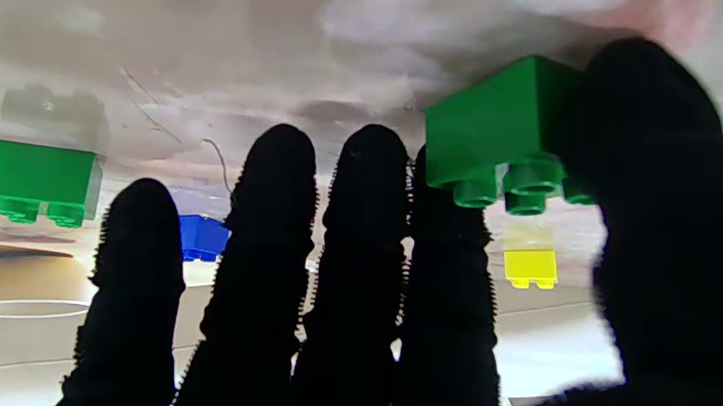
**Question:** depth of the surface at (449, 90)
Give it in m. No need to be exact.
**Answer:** Its depth is about 0.11 m.

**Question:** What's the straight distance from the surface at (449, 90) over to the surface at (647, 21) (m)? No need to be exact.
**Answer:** 0.04 m

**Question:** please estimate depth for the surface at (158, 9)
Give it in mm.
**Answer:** Somewhere near 81 mm.

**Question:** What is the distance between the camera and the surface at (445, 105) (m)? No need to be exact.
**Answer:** That's 0.11 m.

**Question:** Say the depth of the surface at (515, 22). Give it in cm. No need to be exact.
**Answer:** Somewhere near 8 cm.

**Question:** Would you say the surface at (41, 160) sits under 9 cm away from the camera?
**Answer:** No.

